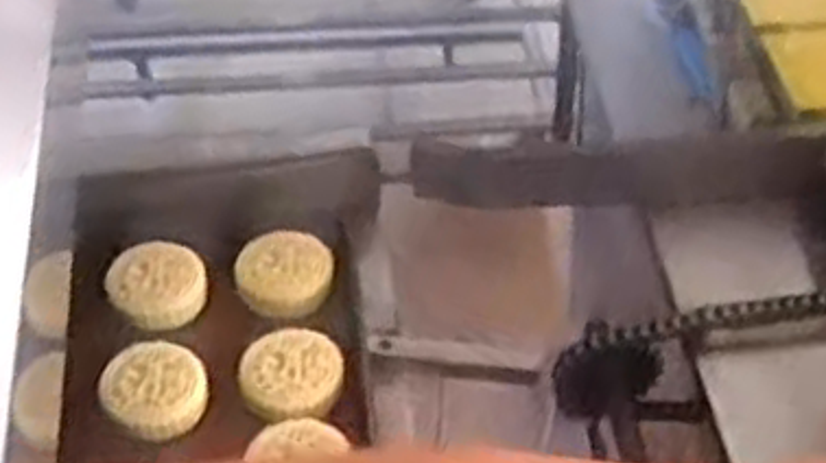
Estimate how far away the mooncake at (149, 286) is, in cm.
101.1
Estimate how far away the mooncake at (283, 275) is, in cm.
104.1
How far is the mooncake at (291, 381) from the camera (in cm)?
95.9
